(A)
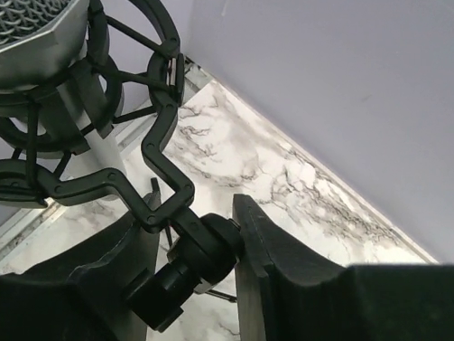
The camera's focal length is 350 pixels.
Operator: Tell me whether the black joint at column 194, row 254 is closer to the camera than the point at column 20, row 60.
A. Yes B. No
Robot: B.
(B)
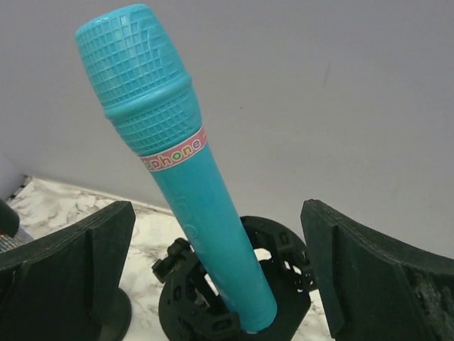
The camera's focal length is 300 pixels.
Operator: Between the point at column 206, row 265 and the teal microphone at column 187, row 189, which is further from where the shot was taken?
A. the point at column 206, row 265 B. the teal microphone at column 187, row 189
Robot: A.
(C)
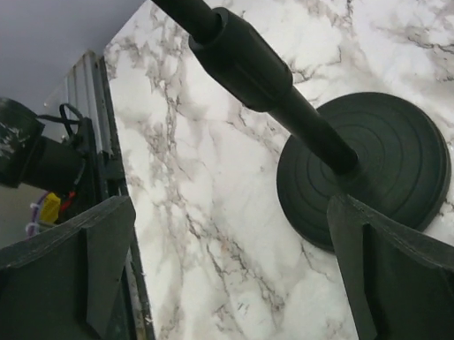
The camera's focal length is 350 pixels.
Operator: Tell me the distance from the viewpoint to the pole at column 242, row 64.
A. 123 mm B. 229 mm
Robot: A.
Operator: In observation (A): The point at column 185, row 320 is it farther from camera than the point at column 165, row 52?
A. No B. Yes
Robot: B.
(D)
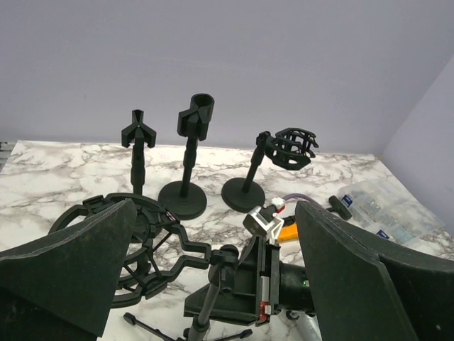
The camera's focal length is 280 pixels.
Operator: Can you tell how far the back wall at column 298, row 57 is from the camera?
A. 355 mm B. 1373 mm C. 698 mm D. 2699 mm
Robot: C.
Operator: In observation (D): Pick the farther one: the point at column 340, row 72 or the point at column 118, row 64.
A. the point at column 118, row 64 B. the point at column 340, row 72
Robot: B.
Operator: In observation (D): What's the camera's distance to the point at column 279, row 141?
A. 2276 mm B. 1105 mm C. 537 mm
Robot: C.
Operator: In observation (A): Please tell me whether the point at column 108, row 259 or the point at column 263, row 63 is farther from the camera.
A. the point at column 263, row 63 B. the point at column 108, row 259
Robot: A.
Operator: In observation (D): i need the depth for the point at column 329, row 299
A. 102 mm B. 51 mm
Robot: A.
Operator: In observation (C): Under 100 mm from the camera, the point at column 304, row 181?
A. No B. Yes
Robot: A.
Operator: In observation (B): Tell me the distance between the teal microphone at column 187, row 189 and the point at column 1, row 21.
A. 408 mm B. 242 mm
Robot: A.
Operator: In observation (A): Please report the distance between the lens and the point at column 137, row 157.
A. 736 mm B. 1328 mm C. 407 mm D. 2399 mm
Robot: C.
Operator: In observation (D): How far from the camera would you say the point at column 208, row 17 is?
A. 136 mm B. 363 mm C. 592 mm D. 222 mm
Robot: C.
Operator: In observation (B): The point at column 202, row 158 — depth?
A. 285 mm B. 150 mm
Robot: B.
